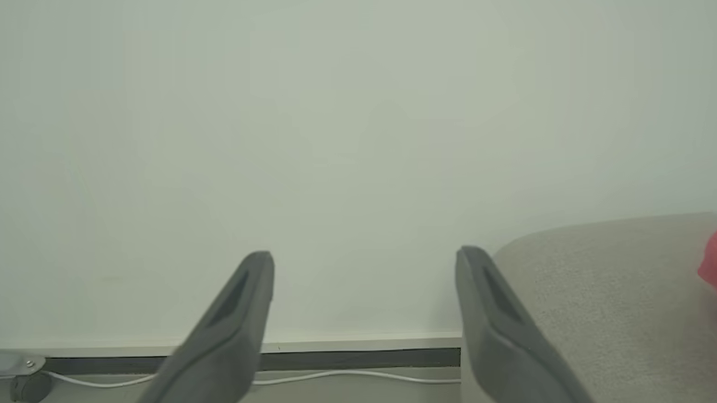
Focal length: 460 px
the depth at the spot at 237,128 in mm?
617 mm
Roughly how far is the seat at 627,352 from the spot at 294,176 in the actual scene in mm?
459 mm
Quick one: depth of the seat at 627,352 in mm?
310 mm
The spot at 695,323 and the spot at 294,176: how much farther off is the second one in mm?
331 mm
How far back from the spot at 625,88 is the spot at 199,239 along the optical axis in mm?
149 mm
Tell me if the spot at 655,91 is beyond 900 mm from the camera.
No
